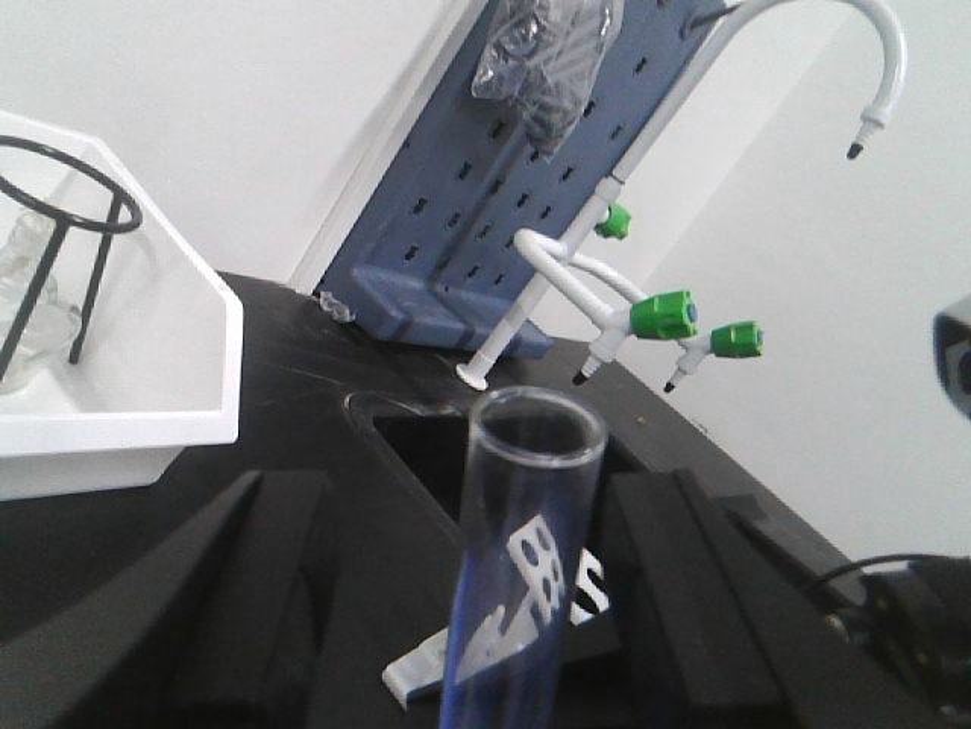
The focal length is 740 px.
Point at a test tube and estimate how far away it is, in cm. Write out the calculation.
Position in the image: (534, 456)
Opposite edges: (463, 555), (576, 567)
Size in pixels = √((576 − 463)² + (567 − 555)²) = 114 px
Actual size ≈ 2.0 cm
Depth = focal length × actual size ÷ size in pixels = 740 × 2.0 ÷ 114 = 13.0 cm
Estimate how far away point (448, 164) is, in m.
0.810
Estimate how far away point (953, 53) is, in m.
1.209
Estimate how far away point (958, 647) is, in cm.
18.8
